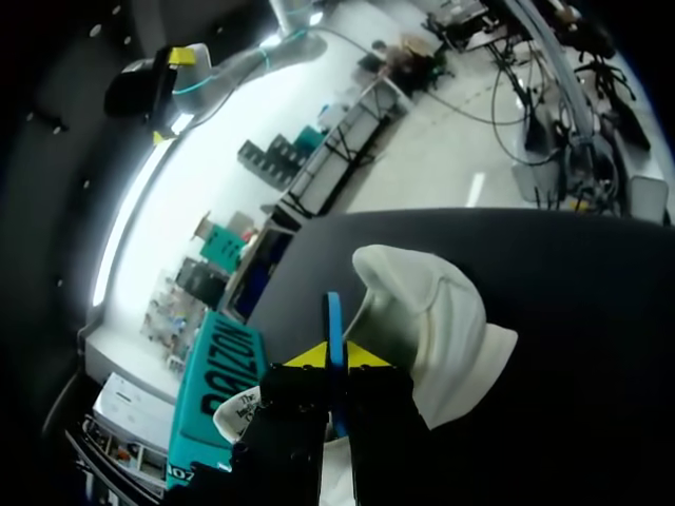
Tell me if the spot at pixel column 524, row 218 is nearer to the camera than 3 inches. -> no
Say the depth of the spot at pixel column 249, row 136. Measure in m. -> Around 2.524 metres.
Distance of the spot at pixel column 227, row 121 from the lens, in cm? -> Roughly 237.3 centimetres.
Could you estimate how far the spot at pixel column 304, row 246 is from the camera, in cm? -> I'd estimate 64.2 centimetres.
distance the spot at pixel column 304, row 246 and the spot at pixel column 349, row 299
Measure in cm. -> Close to 35.5 centimetres.
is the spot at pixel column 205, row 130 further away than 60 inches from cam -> yes
